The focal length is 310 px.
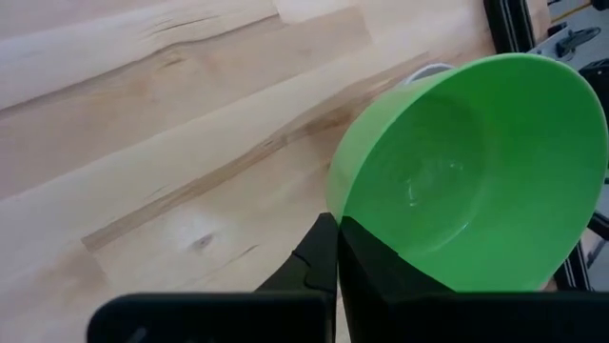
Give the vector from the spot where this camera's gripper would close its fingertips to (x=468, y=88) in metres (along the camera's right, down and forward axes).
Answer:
(0.060, -0.056, 0.023)

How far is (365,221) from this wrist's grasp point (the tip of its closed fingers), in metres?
0.043

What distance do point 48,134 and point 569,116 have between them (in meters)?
0.288

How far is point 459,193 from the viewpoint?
16.5cm

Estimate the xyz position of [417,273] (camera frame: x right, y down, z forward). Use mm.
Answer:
(23, 21, 65)

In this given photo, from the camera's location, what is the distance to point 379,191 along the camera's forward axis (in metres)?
0.149

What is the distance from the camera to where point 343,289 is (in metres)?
0.091

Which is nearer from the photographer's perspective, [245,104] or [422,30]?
[245,104]

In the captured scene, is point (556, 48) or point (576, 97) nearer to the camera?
point (576, 97)

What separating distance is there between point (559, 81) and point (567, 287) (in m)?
0.626

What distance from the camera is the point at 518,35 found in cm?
45.0

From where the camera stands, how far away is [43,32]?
0.200m

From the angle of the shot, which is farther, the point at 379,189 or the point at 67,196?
the point at 67,196

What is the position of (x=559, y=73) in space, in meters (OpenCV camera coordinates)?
(0.087, -0.035, 0.106)

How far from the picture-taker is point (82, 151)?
0.693ft

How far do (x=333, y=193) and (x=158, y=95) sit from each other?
0.185 metres

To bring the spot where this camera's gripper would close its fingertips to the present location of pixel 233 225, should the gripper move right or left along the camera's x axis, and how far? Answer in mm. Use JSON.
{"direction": "left", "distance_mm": 73}

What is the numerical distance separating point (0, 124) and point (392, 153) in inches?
9.34

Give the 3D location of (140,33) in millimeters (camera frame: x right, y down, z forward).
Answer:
(-124, -105, 227)

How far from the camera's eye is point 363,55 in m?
0.330

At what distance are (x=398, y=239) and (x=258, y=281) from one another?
0.159 m

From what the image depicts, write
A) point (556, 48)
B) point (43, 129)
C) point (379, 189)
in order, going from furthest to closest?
1. point (556, 48)
2. point (43, 129)
3. point (379, 189)

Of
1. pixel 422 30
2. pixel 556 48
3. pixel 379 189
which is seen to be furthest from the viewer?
pixel 556 48

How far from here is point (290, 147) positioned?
290 mm

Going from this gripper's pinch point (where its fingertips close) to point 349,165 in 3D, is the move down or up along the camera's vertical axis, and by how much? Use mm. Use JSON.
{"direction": "up", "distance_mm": 22}

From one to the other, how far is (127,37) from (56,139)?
0.286 feet

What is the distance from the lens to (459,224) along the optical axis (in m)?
0.168
